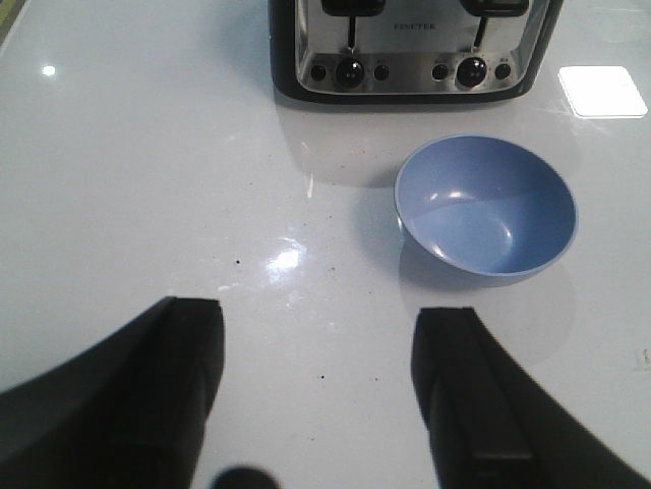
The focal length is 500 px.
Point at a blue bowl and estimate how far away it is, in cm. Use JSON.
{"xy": [487, 207], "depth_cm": 43.3}
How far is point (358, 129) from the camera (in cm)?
49.9
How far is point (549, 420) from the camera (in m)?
0.08
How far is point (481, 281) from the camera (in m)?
0.36
